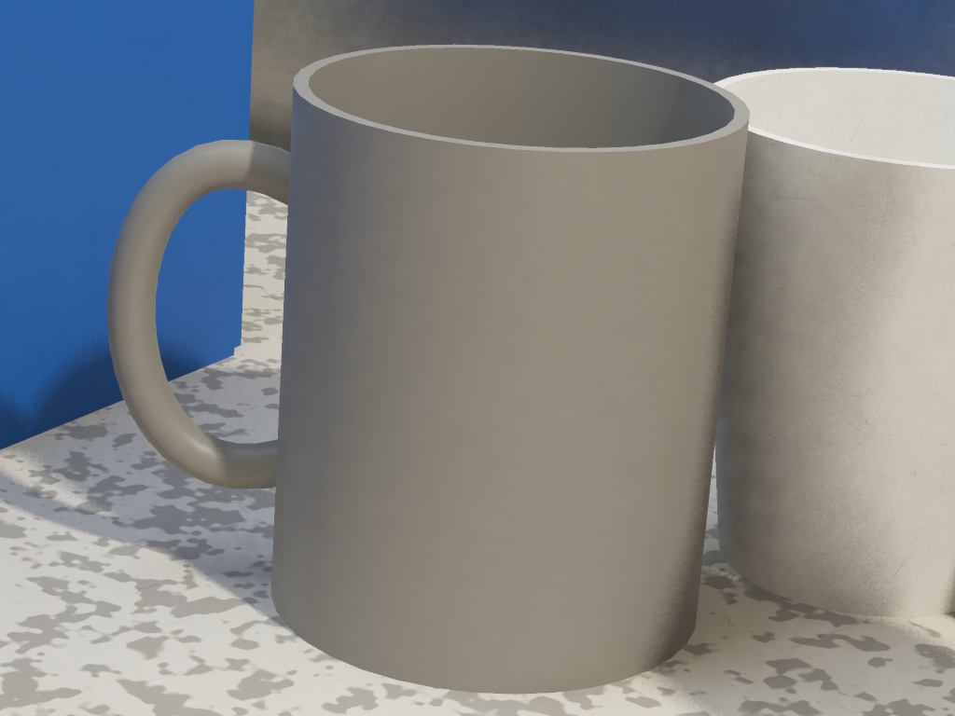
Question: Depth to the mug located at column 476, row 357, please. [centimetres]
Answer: 46.3 centimeters

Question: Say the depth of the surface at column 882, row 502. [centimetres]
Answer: 52.0 centimeters

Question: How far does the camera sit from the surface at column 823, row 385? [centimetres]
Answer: 51.3 centimeters

